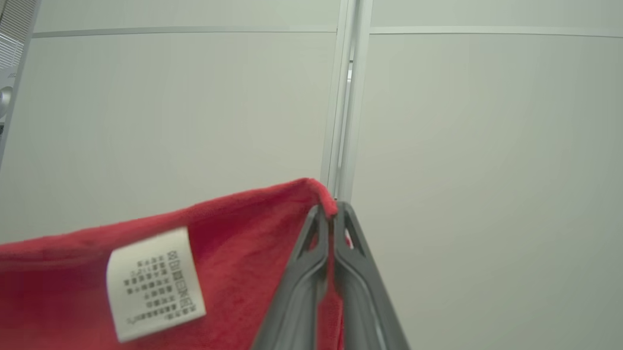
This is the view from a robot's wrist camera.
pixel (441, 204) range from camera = 588 mm
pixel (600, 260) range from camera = 494 mm
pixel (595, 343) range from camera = 471 mm
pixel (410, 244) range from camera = 590 mm
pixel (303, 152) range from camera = 658 mm
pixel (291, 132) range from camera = 673 mm
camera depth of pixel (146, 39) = 821 mm
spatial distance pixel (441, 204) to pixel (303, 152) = 315 mm
